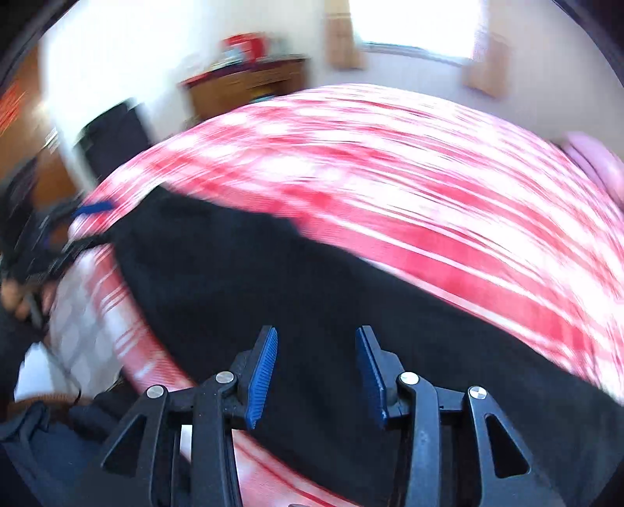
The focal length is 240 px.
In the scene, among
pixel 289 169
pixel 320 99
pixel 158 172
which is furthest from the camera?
pixel 320 99

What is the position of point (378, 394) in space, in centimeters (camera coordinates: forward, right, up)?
(7.1, 2.2, -4.2)

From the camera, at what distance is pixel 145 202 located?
0.901 ft

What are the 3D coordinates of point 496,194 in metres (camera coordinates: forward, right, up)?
(0.273, 0.277, 0.113)

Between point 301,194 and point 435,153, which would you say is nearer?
point 301,194

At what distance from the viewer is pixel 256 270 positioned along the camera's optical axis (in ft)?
0.65

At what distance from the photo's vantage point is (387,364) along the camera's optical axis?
8.4 centimetres

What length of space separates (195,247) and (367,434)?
0.22 m

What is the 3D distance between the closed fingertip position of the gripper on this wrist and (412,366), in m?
0.07

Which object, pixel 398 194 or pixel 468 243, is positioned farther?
pixel 398 194

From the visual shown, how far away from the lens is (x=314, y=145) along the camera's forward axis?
38.7 centimetres

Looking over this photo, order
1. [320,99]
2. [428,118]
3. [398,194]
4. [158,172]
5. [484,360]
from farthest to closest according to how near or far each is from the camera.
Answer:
[320,99]
[428,118]
[158,172]
[398,194]
[484,360]

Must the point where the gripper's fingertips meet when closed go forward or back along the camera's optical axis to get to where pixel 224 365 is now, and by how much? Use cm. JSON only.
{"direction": "forward", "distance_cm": 2.3}

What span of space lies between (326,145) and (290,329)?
0.34 meters

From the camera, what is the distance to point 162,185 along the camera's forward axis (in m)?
0.29

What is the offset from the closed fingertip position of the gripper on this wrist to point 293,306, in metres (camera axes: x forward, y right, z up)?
(0.045, -0.016, 0.009)

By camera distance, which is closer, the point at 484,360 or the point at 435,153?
the point at 484,360

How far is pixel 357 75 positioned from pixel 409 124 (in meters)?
1.97

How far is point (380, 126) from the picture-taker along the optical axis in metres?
0.47

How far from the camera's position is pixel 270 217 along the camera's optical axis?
227mm

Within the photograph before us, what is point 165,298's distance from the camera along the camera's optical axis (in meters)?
0.19

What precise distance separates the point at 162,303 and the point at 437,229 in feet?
0.93

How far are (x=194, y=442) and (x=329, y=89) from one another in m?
1.26

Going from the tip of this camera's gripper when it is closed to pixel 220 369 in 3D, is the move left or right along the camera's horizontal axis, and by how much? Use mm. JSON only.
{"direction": "left", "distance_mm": 68}

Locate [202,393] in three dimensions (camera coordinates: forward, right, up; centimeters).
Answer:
(6.8, -3.8, -4.3)

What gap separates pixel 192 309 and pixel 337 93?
3.378ft

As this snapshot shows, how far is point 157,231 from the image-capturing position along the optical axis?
240 mm
